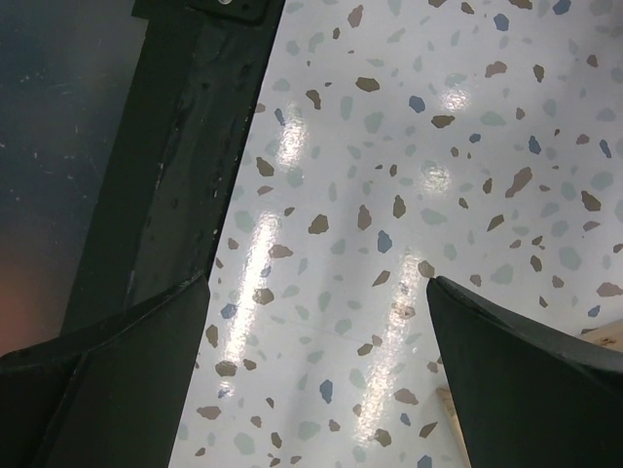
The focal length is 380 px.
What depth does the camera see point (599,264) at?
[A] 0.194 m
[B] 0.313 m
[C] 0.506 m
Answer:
B
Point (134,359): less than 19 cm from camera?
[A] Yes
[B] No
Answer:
A
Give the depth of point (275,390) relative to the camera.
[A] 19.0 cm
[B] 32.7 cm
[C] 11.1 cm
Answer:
B
